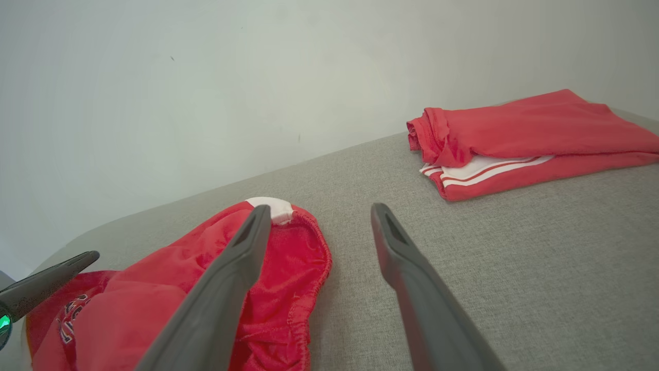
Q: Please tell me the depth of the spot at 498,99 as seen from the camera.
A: about 53.3 cm
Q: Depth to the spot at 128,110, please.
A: about 56.8 cm
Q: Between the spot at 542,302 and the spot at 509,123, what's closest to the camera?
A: the spot at 542,302
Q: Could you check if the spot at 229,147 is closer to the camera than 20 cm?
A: no
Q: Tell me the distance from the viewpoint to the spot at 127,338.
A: about 13.9 cm
